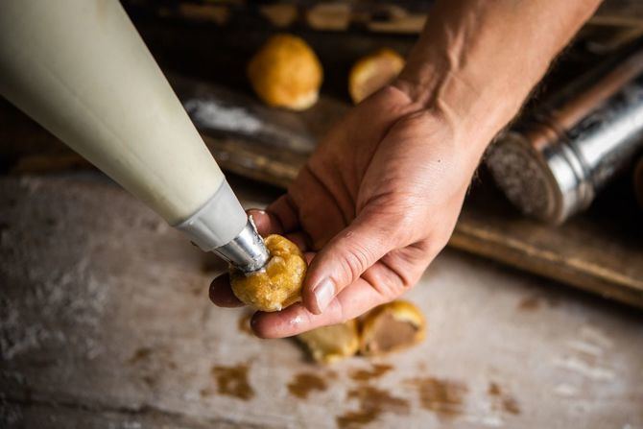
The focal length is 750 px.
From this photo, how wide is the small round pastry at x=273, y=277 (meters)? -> Just about 0.037 m.
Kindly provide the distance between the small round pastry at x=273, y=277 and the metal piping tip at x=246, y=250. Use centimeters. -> That's roughly 2.9 cm.
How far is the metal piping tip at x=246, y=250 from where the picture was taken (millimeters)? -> Estimated at 336 mm.
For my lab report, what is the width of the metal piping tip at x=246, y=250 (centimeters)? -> Probably around 1.9 cm.
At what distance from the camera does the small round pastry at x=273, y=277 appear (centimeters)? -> Approximately 35.8 cm.
